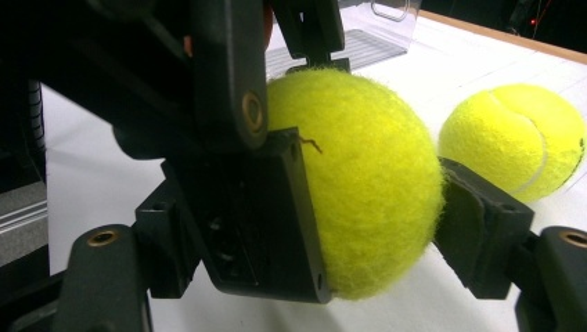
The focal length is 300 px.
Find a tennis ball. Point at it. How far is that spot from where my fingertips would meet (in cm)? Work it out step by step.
Where the fingertips would meet: at (316, 189), depth ~ 11.2 cm
Tennis ball: at (374, 174), depth ~ 6.0 cm
Forward = object depth - fingertip depth = 6.0 - 11.2 = -5.2 cm
Right of the fingertips ~ 0.7 cm
Down from the fingertips ~ -0.7 cm
Total distance = sqrt(forward**2 + right**2 + down**2) = sqrt((-5.2)**2 + 0.7**2 + (-0.7)**2) = 5.3 cm
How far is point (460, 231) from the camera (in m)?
0.078
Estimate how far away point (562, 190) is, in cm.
18.6
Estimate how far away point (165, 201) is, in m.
0.072
